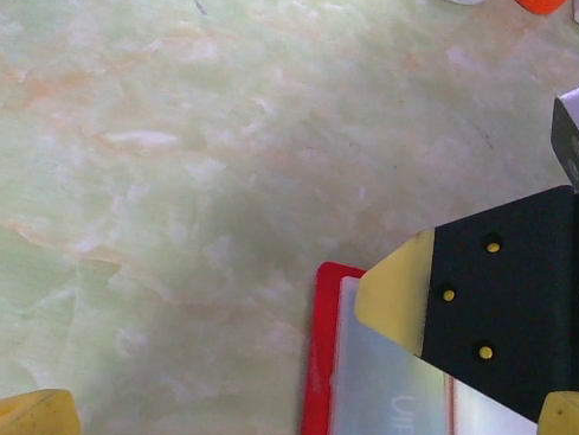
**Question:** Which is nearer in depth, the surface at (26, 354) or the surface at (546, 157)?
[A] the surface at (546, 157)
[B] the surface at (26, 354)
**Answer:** [B]

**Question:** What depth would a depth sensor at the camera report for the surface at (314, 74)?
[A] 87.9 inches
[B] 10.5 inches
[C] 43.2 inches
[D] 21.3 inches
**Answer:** [B]

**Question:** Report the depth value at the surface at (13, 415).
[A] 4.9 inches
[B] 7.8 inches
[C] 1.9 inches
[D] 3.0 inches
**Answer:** [D]

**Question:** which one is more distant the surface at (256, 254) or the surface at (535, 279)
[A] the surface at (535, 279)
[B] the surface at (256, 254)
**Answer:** [B]

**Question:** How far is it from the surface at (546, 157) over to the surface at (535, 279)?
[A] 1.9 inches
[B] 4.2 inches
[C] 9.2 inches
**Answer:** [C]

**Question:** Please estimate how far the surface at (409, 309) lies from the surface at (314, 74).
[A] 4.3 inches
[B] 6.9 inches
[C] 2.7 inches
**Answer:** [B]

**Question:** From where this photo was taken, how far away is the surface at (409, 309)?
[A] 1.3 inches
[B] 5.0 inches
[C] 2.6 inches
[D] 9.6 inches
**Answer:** [B]

